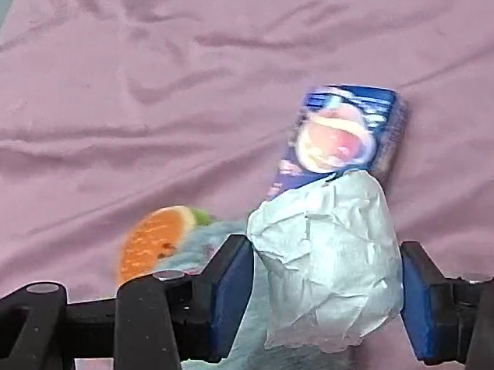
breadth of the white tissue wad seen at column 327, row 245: 1.2 inches
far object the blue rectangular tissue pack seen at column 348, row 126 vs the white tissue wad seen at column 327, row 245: the blue rectangular tissue pack
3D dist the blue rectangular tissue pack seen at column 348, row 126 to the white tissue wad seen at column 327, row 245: 5.4 inches
